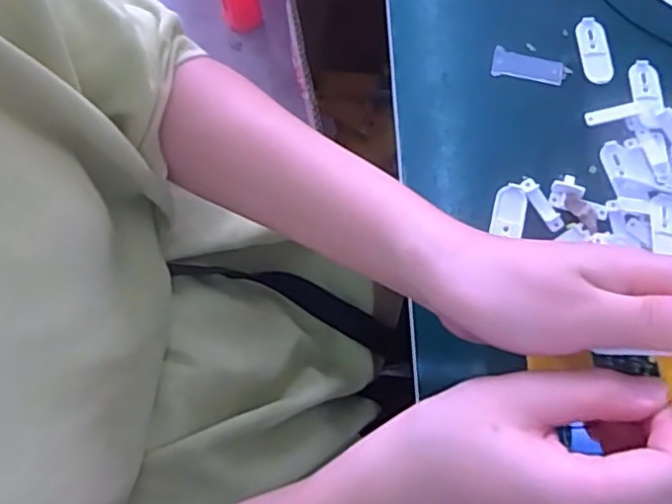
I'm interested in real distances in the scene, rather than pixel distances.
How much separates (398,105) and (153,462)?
0.27 m

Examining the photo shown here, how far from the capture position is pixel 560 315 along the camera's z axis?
24.2 cm

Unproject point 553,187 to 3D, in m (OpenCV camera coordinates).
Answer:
(0.141, -0.042, 0.391)

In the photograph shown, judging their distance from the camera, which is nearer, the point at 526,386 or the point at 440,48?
the point at 526,386

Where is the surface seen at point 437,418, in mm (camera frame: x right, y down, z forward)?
(42, 63, 260)

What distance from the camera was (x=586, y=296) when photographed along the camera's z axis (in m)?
0.24

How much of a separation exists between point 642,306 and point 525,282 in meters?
0.04

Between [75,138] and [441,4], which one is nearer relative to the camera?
[75,138]

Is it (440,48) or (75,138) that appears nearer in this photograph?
(75,138)

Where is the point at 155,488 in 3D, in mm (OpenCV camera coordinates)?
(-101, 132, 408)

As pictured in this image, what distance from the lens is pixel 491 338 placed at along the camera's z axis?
0.863ft

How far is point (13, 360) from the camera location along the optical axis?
0.893ft

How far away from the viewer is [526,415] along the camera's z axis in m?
0.25

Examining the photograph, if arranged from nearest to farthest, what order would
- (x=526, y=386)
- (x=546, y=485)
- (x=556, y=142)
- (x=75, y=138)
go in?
(x=546, y=485)
(x=526, y=386)
(x=75, y=138)
(x=556, y=142)

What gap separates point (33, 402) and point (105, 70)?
0.15 metres

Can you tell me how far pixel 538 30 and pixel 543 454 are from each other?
11.70 inches

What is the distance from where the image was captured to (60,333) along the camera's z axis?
29.9cm

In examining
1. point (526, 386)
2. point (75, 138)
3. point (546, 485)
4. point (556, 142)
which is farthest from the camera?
point (556, 142)

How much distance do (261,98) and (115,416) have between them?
17.7cm

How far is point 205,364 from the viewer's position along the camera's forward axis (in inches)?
16.72

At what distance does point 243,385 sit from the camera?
1.458 ft

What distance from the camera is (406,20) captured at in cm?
43.1

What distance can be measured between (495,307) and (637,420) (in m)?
0.07
